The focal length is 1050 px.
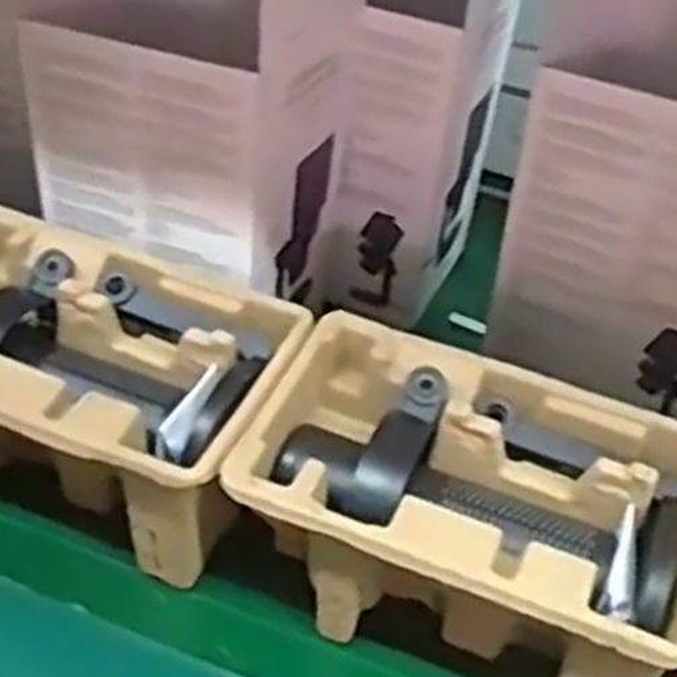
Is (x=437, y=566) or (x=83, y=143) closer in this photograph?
(x=437, y=566)

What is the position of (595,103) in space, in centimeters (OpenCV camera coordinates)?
(14.2, -13.0, 58.4)

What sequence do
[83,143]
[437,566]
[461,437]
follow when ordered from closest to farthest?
[437,566], [461,437], [83,143]

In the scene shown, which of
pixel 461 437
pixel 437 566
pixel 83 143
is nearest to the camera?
pixel 437 566

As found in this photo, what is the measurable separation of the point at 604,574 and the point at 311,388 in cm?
17.8

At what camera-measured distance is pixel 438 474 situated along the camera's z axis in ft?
1.796

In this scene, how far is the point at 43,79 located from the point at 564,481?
14.29 inches

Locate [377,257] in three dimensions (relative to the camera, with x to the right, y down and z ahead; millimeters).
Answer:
(27, -56, 723)

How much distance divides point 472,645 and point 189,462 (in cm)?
18.1

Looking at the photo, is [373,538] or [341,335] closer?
[373,538]

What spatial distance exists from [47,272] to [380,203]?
22.7 centimetres

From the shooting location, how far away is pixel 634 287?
2.064 feet

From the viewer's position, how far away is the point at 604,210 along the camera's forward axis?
0.612 m

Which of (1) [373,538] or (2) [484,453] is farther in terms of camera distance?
(2) [484,453]

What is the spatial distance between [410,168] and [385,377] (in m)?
0.164

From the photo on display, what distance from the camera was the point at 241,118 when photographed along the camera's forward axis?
0.550 meters

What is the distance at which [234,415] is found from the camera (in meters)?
0.524

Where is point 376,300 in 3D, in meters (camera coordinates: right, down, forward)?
(0.027, -0.027, 0.748)

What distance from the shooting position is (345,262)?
28.89 inches

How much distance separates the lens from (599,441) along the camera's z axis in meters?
0.557

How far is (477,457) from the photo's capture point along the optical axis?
0.548 meters

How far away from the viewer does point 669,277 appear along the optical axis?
615 mm

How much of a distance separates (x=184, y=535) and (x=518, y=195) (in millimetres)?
285
